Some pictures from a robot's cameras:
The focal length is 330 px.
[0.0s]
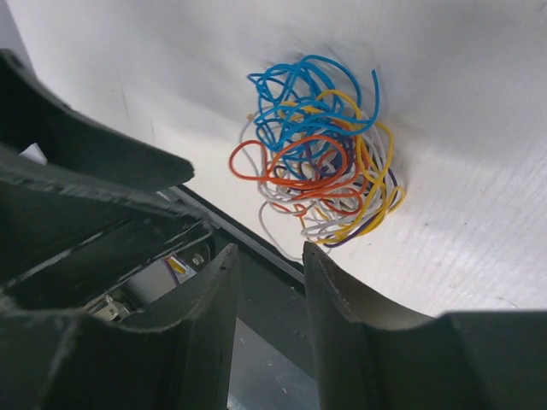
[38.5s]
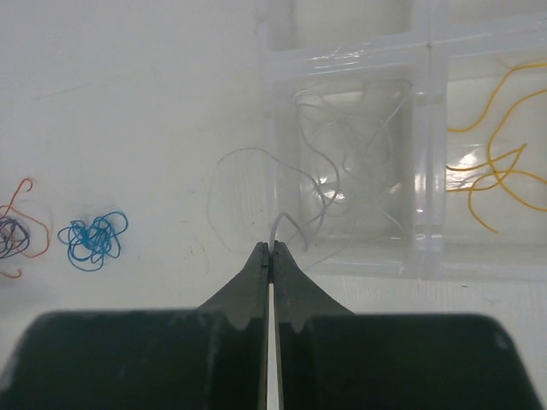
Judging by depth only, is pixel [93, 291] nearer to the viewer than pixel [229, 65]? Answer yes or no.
No
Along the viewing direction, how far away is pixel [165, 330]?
It's 3.2 centimetres away.
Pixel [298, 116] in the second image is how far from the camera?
It's roughly 31.8 centimetres from the lens.
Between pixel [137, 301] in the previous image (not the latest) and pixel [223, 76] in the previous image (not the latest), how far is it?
They're about 61.4 centimetres apart.
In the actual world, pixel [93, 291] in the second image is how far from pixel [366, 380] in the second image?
Roughly 48.7 centimetres.
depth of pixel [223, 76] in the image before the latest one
The depth is 23.0 centimetres.
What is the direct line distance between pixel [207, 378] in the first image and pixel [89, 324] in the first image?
Around 5.1 centimetres, point to point.
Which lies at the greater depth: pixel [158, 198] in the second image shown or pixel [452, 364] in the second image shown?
Pixel [158, 198] in the second image shown, I'd say.
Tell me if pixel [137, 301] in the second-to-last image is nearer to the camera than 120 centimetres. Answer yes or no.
Yes
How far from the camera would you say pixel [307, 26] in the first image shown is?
That's 17.7 centimetres.
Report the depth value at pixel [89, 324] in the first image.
About 3.7 centimetres.
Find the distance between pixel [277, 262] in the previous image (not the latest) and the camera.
It's 30.9 centimetres away.
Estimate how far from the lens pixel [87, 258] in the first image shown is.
About 13.7 centimetres.
